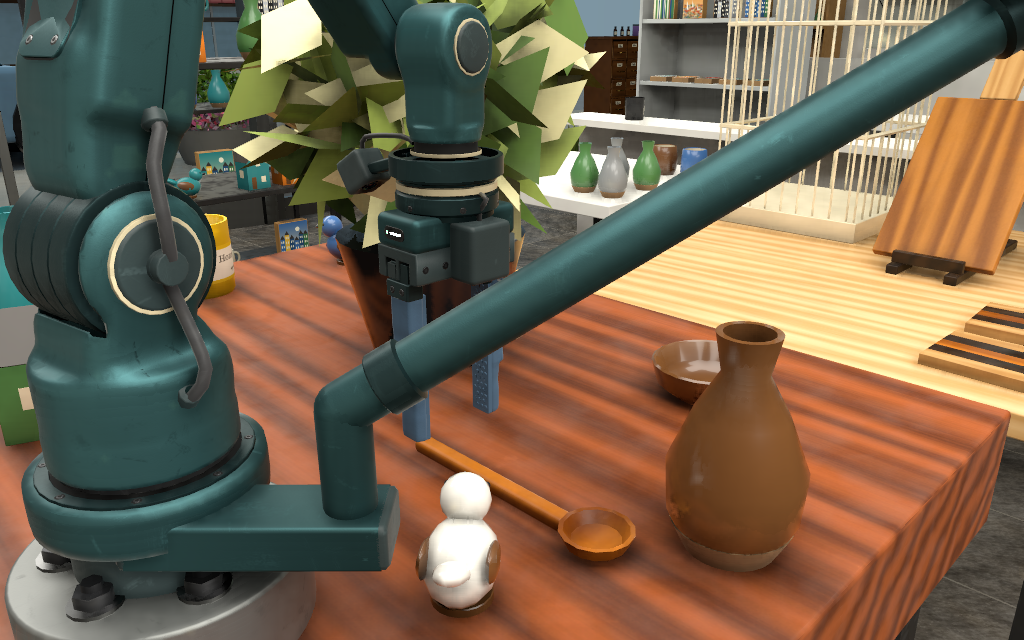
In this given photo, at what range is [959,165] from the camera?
5.640 ft

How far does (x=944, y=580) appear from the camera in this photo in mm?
1928

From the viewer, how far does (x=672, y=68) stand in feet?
16.69

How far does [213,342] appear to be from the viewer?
384mm

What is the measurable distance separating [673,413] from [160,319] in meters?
0.43

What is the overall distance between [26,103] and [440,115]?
205 mm

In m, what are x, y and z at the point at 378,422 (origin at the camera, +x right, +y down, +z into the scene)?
(-0.109, 0.084, 0.654)

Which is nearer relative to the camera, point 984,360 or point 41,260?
point 41,260

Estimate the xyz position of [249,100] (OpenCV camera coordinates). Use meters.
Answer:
(-0.219, -0.184, 0.671)

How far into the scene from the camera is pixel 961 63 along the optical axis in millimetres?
326

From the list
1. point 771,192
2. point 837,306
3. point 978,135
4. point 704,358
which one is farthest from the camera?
point 771,192

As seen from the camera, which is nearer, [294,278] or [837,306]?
[294,278]

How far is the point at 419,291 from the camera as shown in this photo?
48.7cm

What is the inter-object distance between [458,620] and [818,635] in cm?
19.8

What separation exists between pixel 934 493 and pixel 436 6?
1.500 ft

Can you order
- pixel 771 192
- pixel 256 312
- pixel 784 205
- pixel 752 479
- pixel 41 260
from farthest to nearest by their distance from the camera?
pixel 771 192
pixel 784 205
pixel 256 312
pixel 752 479
pixel 41 260

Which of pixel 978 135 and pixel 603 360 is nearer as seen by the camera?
pixel 603 360

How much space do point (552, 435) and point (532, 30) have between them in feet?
1.06

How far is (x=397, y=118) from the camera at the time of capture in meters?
0.61

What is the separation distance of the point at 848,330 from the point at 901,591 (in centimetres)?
90.6

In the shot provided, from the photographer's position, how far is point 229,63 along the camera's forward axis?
1788 mm

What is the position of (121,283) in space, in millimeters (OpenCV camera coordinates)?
(-164, -15, 336)

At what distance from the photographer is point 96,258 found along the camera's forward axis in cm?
33.0
